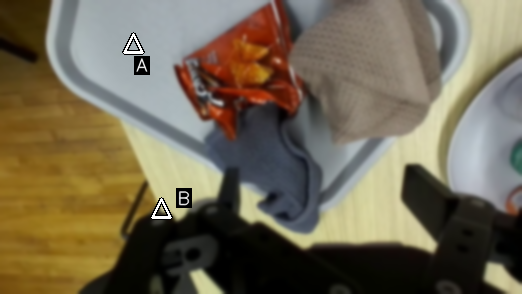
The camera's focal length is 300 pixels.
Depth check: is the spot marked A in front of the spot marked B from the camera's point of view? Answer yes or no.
Yes

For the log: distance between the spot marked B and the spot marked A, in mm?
~248 millimeters

